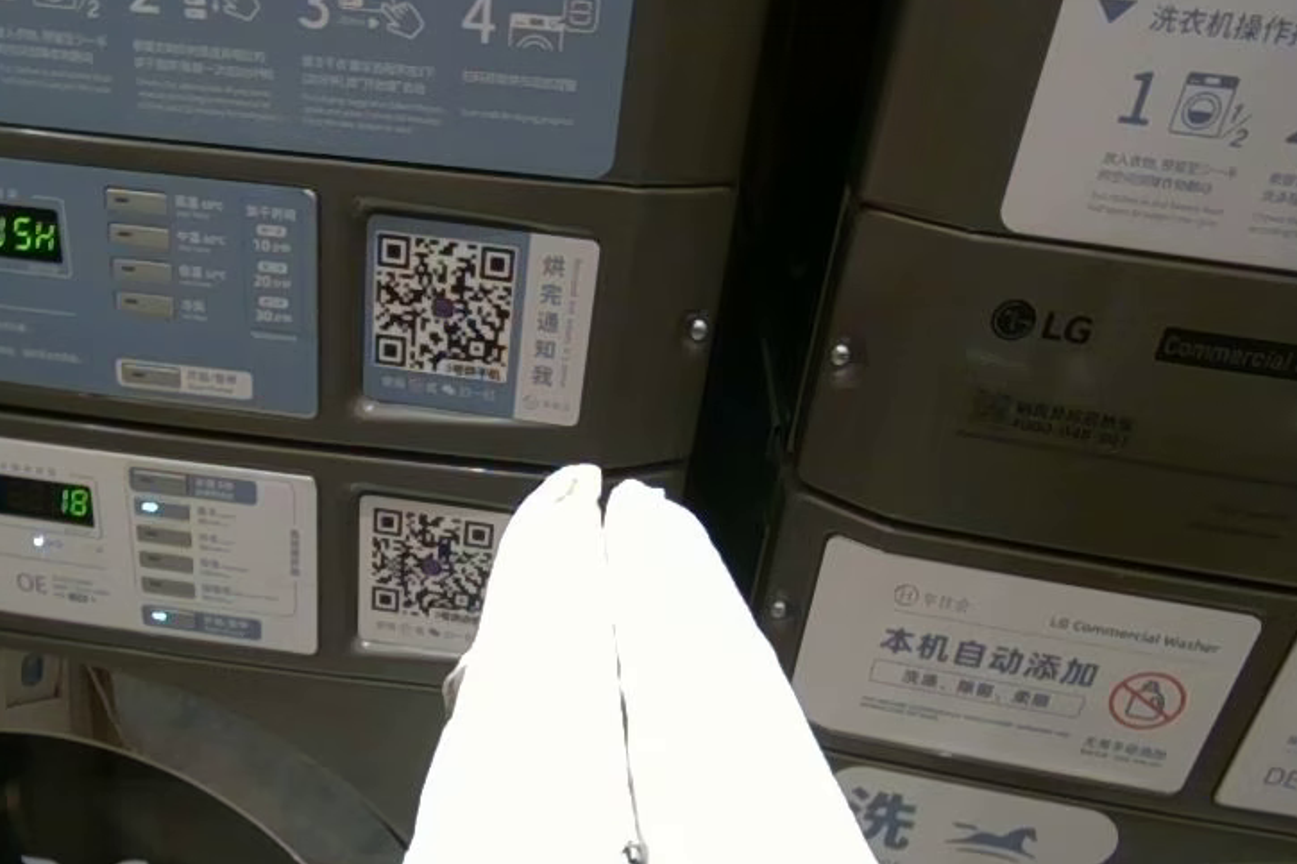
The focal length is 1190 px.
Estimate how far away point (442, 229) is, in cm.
49.8
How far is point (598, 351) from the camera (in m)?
0.52
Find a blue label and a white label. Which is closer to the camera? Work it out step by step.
Blue label: at (426, 50), depth ≈ 45.9 cm
White label: at (1022, 673), depth ≈ 55.7 cm
Depths: 45.9 < 55.7
Closer: blue label
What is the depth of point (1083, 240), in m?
0.45
